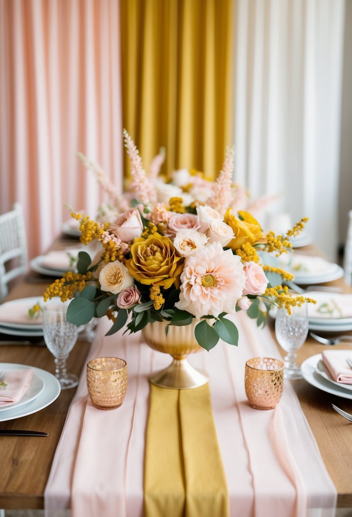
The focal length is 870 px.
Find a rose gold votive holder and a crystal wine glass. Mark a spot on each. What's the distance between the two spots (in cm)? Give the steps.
Rose gold votive holder: pixel (107, 382), depth ~ 148.5 cm
Crystal wine glass: pixel (60, 340), depth ~ 160.1 cm
Gap in the image plane ~ 11.2 cm
Depth gap = 160.1 - 148.5 = 11.6 cm
Total distance = sqrt(gap in the image plane**2 + depth gap**2) = sqrt(11.2**2 + 11.6**2) = 16.1 cm
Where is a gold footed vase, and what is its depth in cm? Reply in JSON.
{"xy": [178, 353], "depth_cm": 158.0}
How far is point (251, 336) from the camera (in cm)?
181.8
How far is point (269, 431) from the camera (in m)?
1.446
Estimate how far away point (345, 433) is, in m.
1.445
